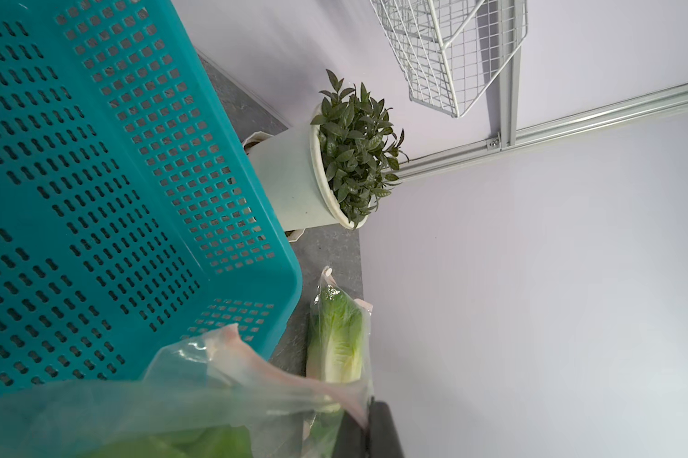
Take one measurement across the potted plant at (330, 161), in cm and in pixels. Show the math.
True size ≈ 14.9 cm
Edges: (295, 126), (377, 207)
Size in pixels = √((377 − 295)² + (207 − 126)²) = 115 px
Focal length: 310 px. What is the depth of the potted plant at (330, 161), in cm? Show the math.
Distance from the camera = focal length × true size / size in pixels = 310 × 14.9 / 115 = 40.2 cm
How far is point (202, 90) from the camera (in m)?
0.270
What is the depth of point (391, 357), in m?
0.774
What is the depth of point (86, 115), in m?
0.274
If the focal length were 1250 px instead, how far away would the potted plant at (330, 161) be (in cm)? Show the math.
Distance from the camera = focal length × true size / size in pixels = 1250 × 14.9 / 115 = 162.0 cm
